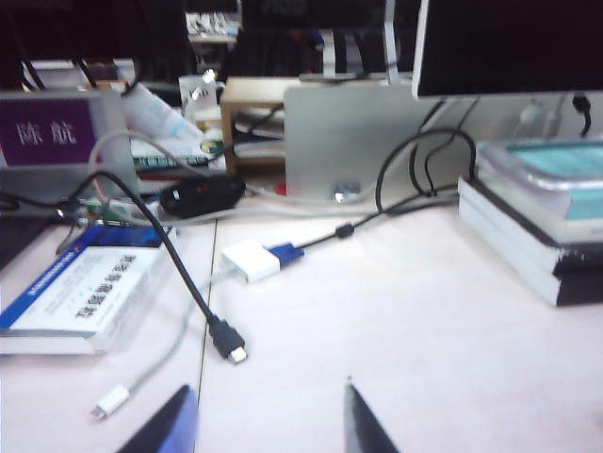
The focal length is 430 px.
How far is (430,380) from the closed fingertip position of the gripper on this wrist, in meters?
0.261

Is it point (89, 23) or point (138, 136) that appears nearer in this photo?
point (138, 136)

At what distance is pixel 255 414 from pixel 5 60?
0.592 meters

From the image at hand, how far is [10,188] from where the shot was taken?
53.8cm

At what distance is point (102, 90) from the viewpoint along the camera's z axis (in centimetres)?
50.0

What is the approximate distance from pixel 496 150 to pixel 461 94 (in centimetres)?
12.3

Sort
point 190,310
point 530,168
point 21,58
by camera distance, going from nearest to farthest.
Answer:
1. point 190,310
2. point 530,168
3. point 21,58

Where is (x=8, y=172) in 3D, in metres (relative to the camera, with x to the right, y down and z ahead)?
(-0.370, -0.068, 0.527)

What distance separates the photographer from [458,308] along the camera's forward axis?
0.402 metres

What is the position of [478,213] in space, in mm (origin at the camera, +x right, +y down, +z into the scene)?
(208, -17, 528)

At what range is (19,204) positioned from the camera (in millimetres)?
542

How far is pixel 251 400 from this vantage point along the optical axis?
1.008 feet

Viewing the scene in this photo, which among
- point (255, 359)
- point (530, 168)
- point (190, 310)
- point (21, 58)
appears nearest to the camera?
point (255, 359)

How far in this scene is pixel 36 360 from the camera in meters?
0.341

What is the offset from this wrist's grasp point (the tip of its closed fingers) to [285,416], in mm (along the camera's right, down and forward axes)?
(-8, 92, 201)

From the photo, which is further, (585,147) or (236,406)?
(585,147)

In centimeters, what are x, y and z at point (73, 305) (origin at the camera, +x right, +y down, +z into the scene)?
(-20.2, 6.6, 36.8)

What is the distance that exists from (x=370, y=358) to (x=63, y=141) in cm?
43.6

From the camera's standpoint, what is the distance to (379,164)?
0.593m

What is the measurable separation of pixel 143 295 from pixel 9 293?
0.437ft

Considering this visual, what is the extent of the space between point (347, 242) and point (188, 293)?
7.63 inches

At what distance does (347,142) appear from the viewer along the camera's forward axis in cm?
57.5

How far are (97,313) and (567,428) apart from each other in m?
0.363

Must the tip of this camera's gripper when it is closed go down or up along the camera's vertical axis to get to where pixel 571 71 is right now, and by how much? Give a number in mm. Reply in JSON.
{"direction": "up", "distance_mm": 185}

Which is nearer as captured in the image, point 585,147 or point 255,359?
point 255,359

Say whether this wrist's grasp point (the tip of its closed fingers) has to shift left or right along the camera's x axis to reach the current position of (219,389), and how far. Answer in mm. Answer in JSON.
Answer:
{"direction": "left", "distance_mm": 57}

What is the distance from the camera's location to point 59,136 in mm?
512
